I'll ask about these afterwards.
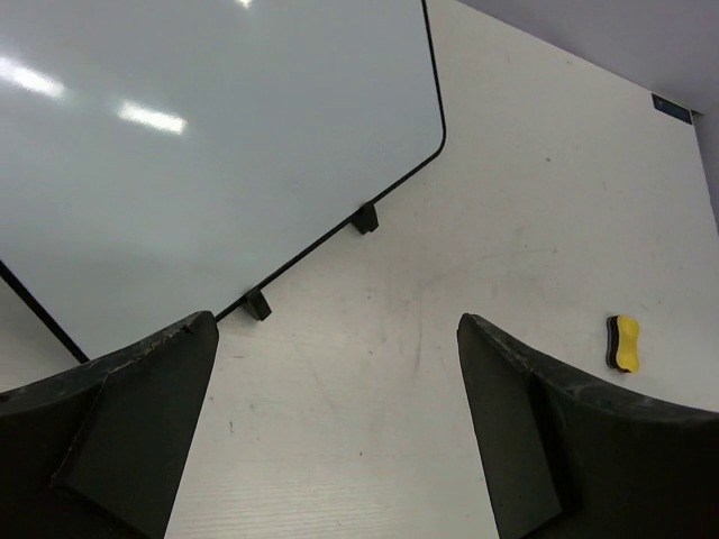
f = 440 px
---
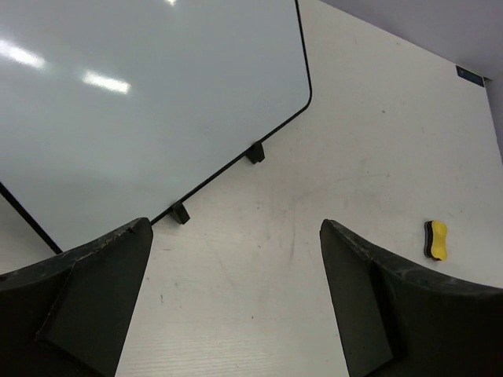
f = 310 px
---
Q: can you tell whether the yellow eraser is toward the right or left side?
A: right
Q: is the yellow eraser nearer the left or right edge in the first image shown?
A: right
